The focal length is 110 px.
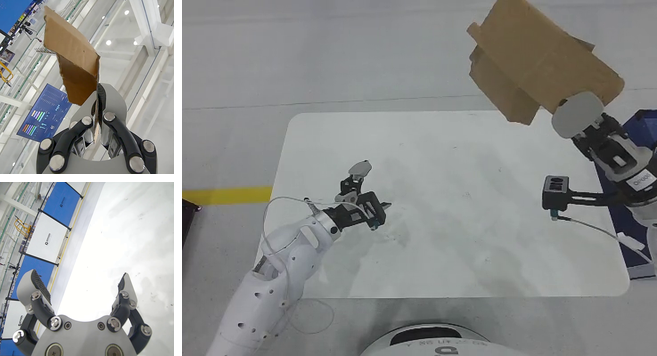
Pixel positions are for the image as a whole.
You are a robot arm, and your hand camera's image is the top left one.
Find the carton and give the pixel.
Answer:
(71,64)

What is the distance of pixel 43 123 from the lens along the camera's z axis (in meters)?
3.265

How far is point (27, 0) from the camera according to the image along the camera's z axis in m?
2.265

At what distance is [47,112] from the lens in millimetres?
3298

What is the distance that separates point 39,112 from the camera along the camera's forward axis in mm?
3189

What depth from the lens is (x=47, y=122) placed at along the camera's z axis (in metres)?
3.311

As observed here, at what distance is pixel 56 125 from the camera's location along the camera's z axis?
11.311ft

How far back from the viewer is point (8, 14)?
2199 mm

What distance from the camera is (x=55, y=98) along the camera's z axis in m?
3.385
